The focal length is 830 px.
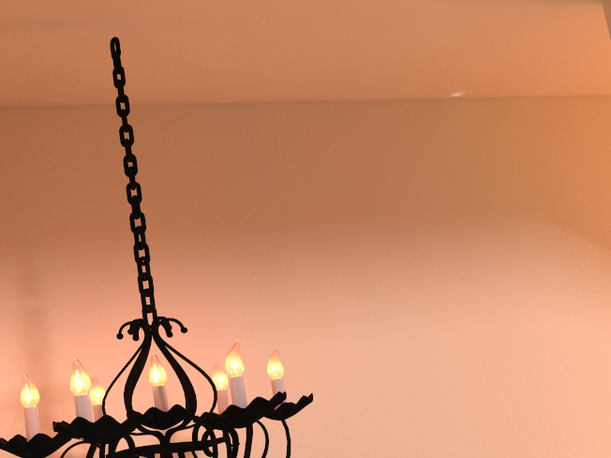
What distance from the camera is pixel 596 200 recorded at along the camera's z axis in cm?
257

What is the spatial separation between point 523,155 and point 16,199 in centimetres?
147

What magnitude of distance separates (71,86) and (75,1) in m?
0.41

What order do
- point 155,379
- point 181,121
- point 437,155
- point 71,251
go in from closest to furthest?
point 155,379 → point 71,251 → point 181,121 → point 437,155

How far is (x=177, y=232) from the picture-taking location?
2.18 metres

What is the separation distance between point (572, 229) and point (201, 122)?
1.14 meters

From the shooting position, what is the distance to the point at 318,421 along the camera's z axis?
214 centimetres

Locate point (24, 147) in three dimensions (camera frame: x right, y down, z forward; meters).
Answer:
(-0.72, -0.21, 2.14)

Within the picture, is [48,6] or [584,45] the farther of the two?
[584,45]

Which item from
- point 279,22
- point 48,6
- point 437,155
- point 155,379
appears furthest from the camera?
point 437,155

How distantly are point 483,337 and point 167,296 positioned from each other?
0.89 metres

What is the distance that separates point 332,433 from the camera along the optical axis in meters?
2.14

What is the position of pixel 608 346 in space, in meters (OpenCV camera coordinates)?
(0.89, 0.34, 2.43)

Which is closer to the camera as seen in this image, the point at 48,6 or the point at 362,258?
the point at 48,6

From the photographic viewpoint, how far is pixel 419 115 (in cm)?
250

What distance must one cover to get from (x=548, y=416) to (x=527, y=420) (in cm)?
7

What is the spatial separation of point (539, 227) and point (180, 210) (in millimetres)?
1064

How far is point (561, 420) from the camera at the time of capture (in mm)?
2328

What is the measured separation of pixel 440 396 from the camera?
225 cm

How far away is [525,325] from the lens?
2.38 metres

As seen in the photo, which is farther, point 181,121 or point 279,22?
point 181,121

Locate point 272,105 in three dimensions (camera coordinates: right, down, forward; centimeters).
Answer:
(-9, -35, 238)

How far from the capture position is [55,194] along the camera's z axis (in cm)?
213
